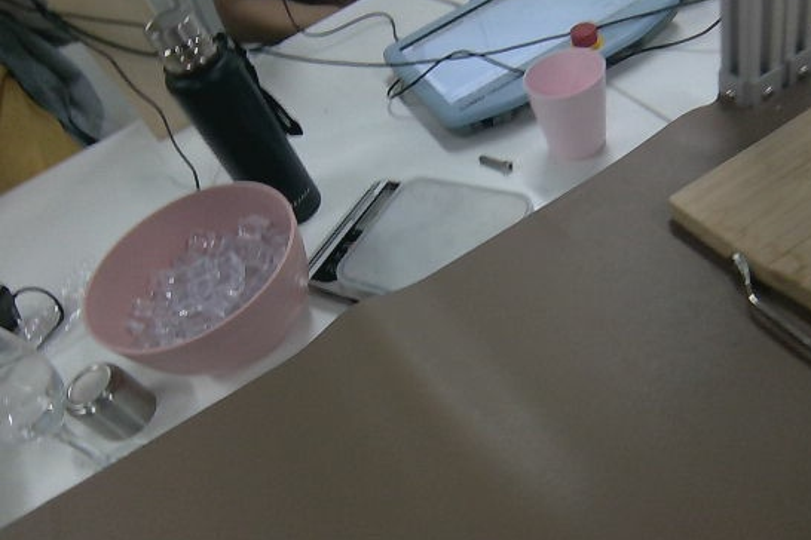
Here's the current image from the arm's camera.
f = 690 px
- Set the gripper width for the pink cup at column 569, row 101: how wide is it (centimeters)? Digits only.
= 6.2
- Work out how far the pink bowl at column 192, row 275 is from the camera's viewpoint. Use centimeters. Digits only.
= 57.8
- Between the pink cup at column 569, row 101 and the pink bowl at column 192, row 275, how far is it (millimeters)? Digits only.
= 343
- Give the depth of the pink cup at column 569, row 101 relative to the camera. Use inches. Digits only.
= 22.0
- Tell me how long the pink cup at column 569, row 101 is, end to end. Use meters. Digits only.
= 0.098
